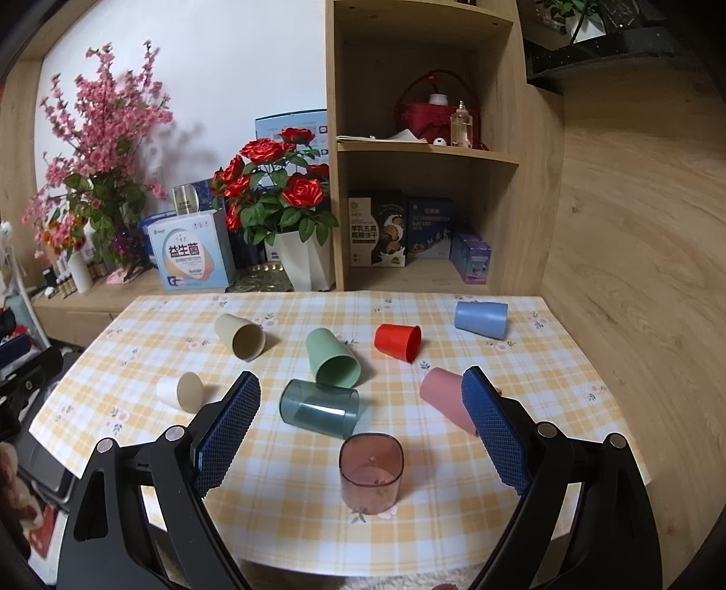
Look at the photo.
<question>Along the camera's axes, how far is it from the red cup at (394, 341) to the blue cup at (485, 318) in each of left/right, up/down and forward/back?
1) 18.4 cm left, then 3.3 cm up, then 4.3 cm forward
2) 18.4 cm left, then 3.3 cm down, then 4.3 cm forward
3) 18.4 cm right, then 3.3 cm up, then 4.3 cm forward
4) 18.4 cm right, then 3.3 cm down, then 4.3 cm forward</question>
<answer>3</answer>
<question>Is the red cup at (394, 341) less than 3 cm wide?
1) Yes
2) No</question>
<answer>2</answer>
<question>Left or right: which way does the pink cup at (439, 390) travel to reach the beige cup at (182, 392) in this shot?
1) right
2) left</question>
<answer>2</answer>
<question>Across the image, toward the blue cup at (485, 318), which way does the green cup at (341, 369) need to go? Left or right?
1) left
2) right</question>
<answer>2</answer>
